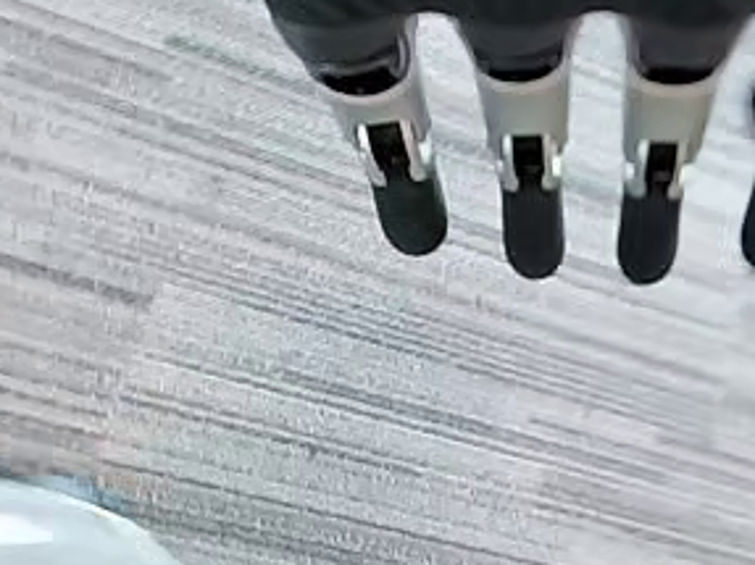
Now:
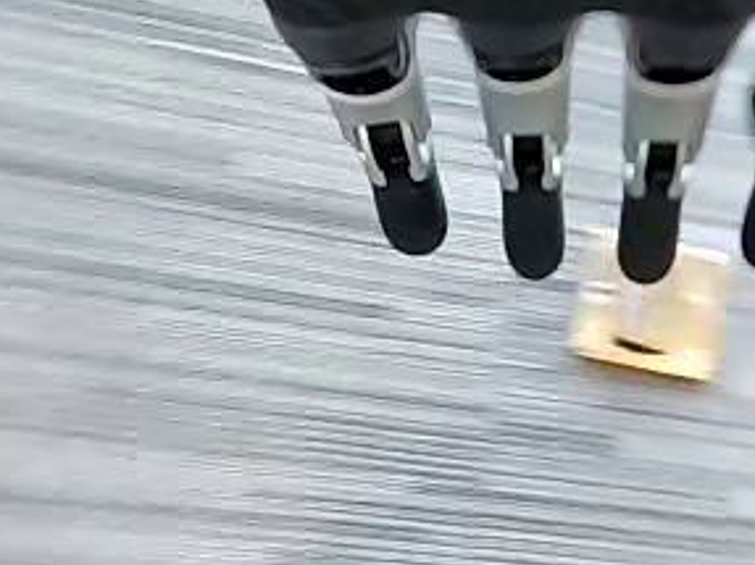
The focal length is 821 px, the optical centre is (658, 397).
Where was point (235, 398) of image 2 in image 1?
[568, 348]
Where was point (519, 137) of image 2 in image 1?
on the gripper
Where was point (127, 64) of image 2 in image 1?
hidden
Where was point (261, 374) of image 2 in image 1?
[589, 333]
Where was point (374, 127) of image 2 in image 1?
on the gripper
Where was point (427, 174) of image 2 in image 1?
on the gripper
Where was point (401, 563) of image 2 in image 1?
[679, 505]
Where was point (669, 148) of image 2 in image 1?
on the gripper
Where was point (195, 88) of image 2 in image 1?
hidden
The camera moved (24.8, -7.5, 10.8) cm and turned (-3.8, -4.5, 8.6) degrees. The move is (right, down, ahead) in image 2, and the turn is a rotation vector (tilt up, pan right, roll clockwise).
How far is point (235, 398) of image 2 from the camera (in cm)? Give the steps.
Match in image 1: (568, 348)
Lens distortion: small
Corrected for the turn = (568, 348) rotated by (3.8, 4.5, -8.6) degrees = (622, 303)
Parallax in x = 622 − 235 = 387 px
Pixels from centre = 622 − 658 = -36 px
Depth = (focal length × move right − pixels from centre × move ahead) ÷ parallax = (821 × 24.8 − (-36) × 10.8) ÷ 387 = (20360.8 − (-388.8)) ÷ 387 = 20749.6 ÷ 387 = 53.6 cm
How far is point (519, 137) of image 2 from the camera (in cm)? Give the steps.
Match in image 1: it moves with the camera, so can't triangulate
Depth ≈ 17.6 cm
